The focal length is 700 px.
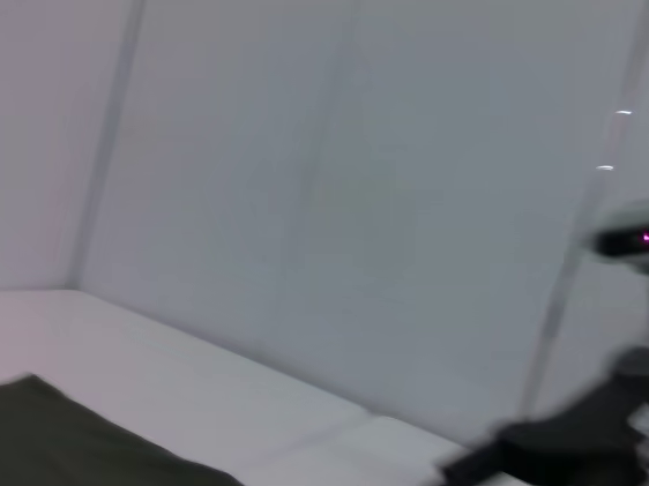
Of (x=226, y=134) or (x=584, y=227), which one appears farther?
(x=226, y=134)

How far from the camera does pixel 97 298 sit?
1.11 meters

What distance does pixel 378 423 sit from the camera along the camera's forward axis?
84.1cm

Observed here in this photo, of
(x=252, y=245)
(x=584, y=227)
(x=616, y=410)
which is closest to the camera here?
(x=616, y=410)

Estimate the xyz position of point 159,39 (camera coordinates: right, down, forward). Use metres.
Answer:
(-0.247, -0.306, 1.071)

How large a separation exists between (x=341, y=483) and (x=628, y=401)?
30.6cm

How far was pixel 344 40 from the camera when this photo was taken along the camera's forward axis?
92.5cm

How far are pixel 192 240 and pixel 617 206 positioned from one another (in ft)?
1.90

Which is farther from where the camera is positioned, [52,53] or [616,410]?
[52,53]

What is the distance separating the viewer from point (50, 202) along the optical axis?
107.4 cm

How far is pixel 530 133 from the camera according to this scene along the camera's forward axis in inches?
31.92

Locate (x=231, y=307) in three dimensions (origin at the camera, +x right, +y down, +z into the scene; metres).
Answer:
(-0.132, 0.092, 0.998)

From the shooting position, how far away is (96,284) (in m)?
1.12

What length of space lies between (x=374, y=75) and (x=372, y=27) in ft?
0.20

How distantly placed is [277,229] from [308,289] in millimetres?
95

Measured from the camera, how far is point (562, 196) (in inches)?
31.23

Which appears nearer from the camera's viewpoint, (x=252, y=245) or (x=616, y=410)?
(x=616, y=410)

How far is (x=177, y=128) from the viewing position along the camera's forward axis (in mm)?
1051

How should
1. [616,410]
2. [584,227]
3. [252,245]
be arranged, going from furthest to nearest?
1. [252,245]
2. [584,227]
3. [616,410]

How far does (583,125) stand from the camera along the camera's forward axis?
0.78 metres

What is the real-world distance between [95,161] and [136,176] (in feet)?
0.28

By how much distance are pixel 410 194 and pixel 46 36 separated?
56.2 cm

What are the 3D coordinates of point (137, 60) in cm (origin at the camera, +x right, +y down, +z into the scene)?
(-28.5, -28.0, 109.1)
